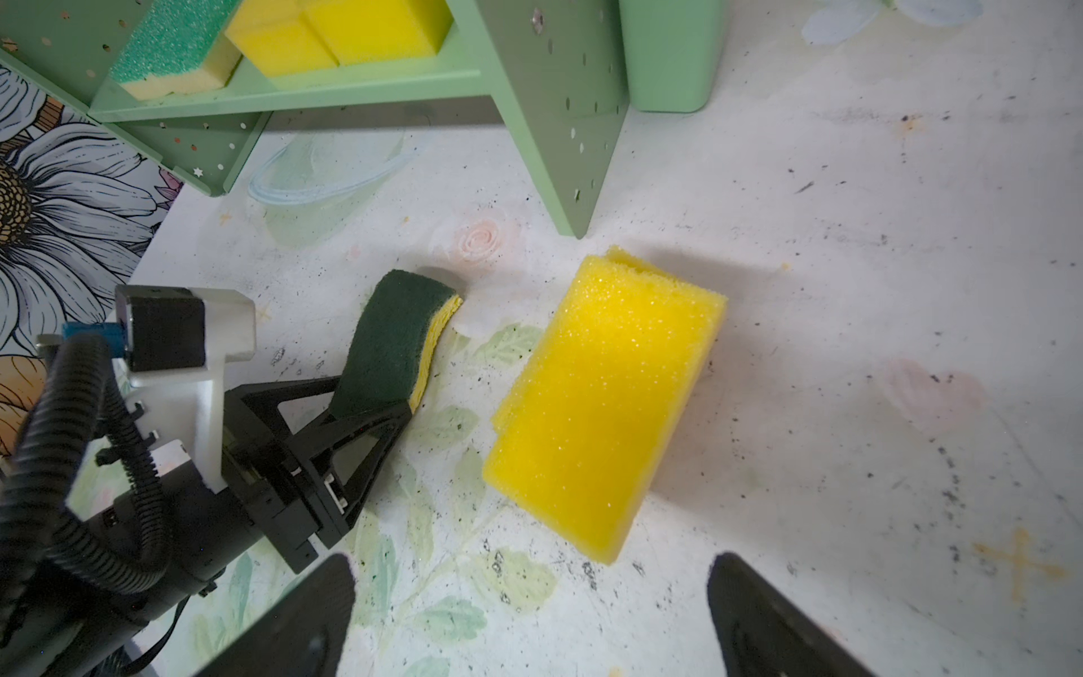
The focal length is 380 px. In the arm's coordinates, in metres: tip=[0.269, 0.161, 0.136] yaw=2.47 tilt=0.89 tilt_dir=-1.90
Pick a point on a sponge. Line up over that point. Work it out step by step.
Sponge: pixel (392, 334)
Spot straight below the gripper: (589, 549)
Offset right in the image ≈ -0.149 m
Offset up in the image ≈ 0.126 m
Image right, in the arm's axes = (cos(yaw), sin(yaw)) = (cos(2.47), sin(2.47)) = (-0.783, 0.622)
Image up, in the arm's axes = (-sin(yaw), cos(yaw)) = (-0.622, -0.783)
Move = offset right · image right + offset up · image up = -0.149 · (-0.783, 0.622) + 0.126 · (-0.622, -0.783) = (0.038, -0.191) m
Goal = tip + move = (0.269, 0.161) + (0.038, -0.191) = (0.307, -0.030) m
Length of the move = √(0.038² + (-0.191)²) = 0.195 m
Already lined up (within 0.02 m)? 0.195 ≥ 0.02, so no
